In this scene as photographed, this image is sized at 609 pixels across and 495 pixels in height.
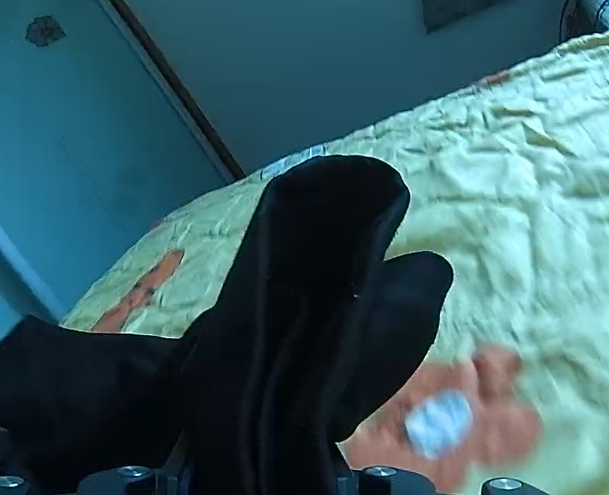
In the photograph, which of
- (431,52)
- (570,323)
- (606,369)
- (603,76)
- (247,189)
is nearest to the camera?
(606,369)

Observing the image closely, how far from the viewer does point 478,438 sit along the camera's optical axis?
23.0 cm

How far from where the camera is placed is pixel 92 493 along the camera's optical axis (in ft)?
0.265

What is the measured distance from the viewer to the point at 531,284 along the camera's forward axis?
297 millimetres

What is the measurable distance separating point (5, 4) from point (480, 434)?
58.90 inches

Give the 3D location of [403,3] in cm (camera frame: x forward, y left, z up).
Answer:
(132.6, -25.2, 61.1)

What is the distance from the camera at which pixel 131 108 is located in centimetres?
149.4

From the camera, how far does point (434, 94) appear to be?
1425 millimetres

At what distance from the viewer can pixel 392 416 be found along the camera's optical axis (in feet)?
0.895

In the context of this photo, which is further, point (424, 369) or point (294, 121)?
point (294, 121)

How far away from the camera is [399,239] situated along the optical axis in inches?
16.74

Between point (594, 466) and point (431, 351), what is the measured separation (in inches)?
4.92

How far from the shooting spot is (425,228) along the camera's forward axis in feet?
1.370

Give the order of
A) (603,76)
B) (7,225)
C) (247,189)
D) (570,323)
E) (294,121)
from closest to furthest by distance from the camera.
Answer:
1. (570,323)
2. (603,76)
3. (247,189)
4. (7,225)
5. (294,121)

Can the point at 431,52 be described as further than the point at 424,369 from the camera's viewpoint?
Yes

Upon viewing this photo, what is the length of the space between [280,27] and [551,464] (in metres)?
1.454

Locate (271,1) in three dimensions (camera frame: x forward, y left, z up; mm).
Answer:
(1434, 77, 659)

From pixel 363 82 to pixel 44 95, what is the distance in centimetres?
81.5

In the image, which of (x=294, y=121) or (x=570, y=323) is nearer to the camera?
(x=570, y=323)

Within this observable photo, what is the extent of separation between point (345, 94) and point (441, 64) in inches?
10.98

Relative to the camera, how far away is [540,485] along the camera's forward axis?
191 millimetres

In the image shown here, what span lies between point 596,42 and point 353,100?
0.977m

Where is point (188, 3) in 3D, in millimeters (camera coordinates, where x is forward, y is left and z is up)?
(1507, 315, 702)
